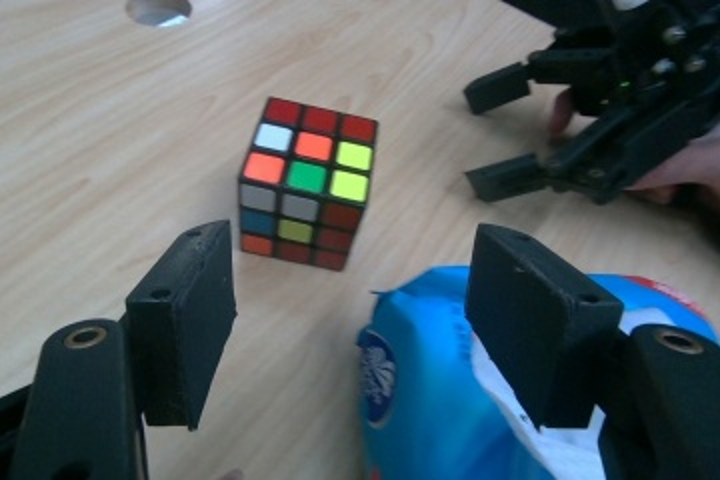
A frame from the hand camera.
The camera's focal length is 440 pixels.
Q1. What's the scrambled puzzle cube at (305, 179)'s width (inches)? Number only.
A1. 2.1

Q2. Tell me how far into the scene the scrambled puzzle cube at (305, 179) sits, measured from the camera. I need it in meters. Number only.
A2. 0.184

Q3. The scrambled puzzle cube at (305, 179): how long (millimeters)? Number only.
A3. 75

